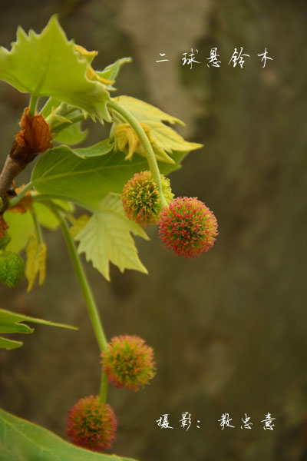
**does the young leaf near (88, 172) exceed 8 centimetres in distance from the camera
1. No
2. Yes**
2.

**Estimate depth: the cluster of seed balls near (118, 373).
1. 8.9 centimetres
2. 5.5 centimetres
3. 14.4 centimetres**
3.

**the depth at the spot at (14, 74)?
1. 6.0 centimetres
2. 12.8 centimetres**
2.

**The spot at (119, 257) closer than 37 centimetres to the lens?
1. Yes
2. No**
1.

